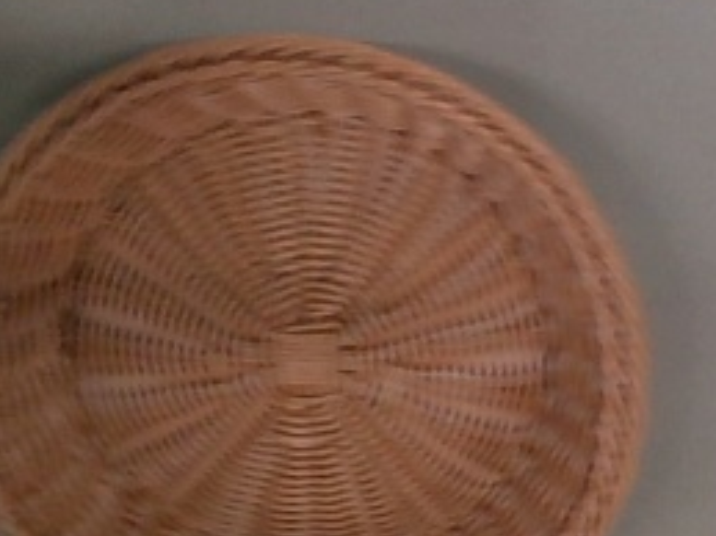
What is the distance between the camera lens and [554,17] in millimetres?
451

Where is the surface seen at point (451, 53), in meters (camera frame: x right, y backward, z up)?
(0.041, -0.461, 0.093)

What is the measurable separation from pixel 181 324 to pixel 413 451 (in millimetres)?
119

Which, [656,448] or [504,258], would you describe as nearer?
[504,258]

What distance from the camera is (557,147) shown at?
0.467 m

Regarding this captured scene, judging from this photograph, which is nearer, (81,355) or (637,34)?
(637,34)

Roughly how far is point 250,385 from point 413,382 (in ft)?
0.241

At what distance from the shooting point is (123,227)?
0.487m

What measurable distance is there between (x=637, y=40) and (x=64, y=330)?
0.282m

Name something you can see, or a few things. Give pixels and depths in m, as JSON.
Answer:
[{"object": "basket", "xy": [294, 352], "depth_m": 0.494}]

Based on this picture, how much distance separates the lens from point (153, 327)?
1.639ft

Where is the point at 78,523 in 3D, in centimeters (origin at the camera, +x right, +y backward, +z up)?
(-11.9, -50.3, -11.1)

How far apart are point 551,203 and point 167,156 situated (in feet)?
0.544

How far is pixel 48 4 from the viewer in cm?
47.7

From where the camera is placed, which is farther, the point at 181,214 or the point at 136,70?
the point at 181,214

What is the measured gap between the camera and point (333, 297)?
0.484m

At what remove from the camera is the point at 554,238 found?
0.440 m

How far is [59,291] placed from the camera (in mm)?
493
